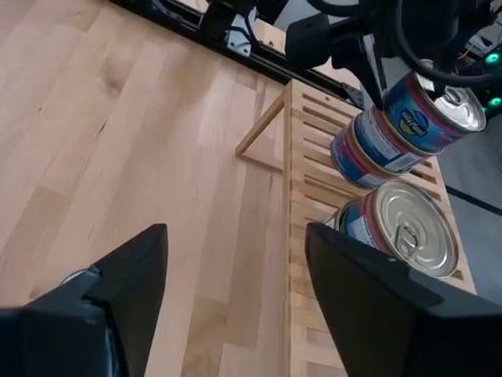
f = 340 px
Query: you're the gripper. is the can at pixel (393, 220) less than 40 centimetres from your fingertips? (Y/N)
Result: Y.
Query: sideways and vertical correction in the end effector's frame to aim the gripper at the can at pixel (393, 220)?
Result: Right by 15.2 centimetres, down by 7.2 centimetres.
